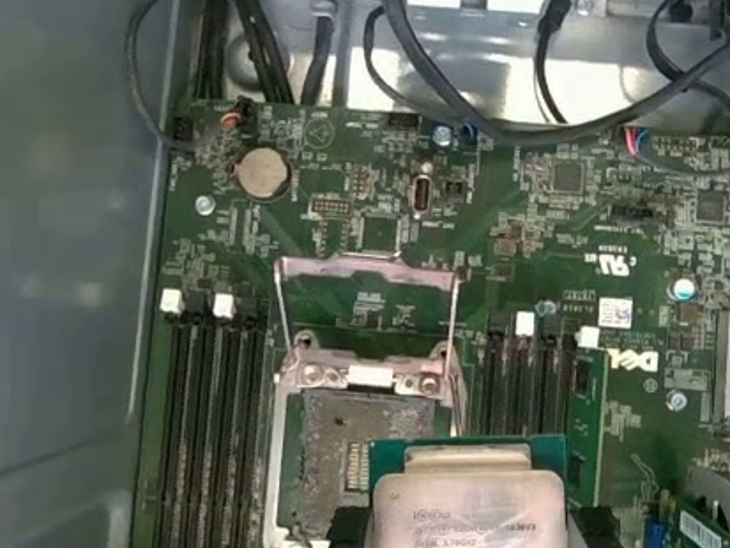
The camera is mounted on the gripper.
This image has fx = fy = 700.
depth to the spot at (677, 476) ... 10.4 inches
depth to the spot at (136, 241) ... 11.0 inches
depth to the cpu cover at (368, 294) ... 11.1 inches
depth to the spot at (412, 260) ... 11.1 inches
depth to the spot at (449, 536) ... 6.1 inches
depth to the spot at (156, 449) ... 11.4 inches
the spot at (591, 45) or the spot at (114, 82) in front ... the spot at (114, 82)
